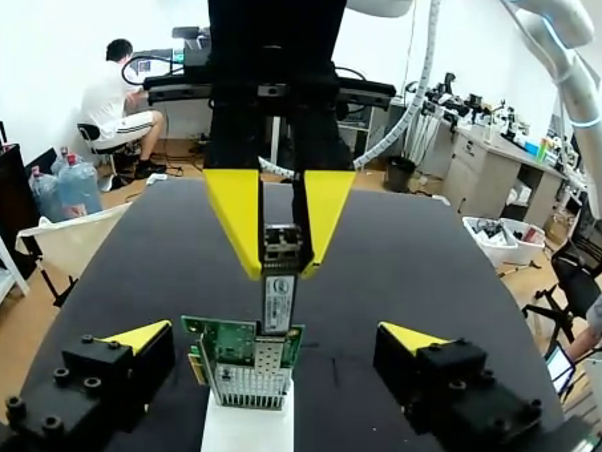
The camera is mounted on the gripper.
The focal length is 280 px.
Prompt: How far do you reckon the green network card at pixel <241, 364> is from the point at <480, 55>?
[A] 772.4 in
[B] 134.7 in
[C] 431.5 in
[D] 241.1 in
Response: B

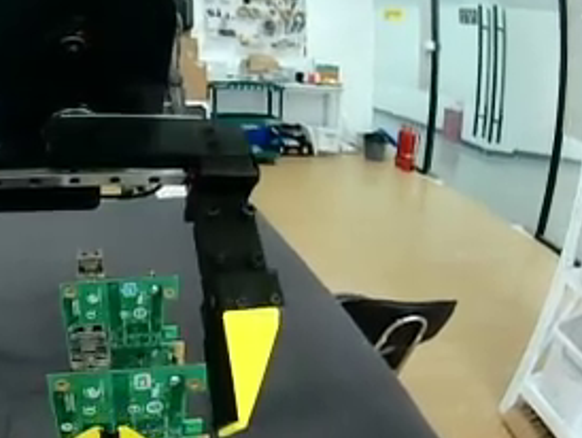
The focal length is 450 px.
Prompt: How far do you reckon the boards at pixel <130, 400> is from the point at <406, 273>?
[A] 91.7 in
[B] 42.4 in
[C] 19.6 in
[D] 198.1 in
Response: A

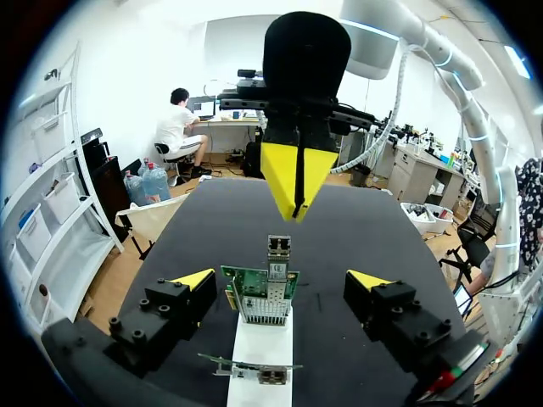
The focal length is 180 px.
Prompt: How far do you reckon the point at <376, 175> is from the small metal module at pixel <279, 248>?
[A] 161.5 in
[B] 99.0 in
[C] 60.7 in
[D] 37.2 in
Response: B

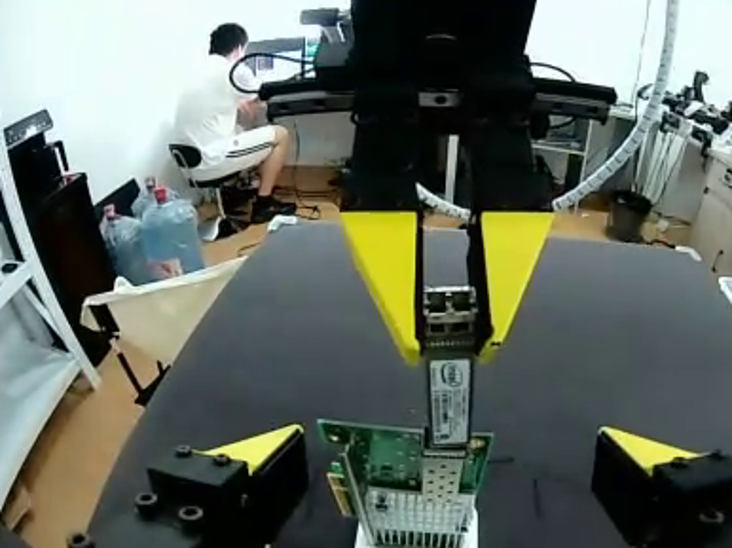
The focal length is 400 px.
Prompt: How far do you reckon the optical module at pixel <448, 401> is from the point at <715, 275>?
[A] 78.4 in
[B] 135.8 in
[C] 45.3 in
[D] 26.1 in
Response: A

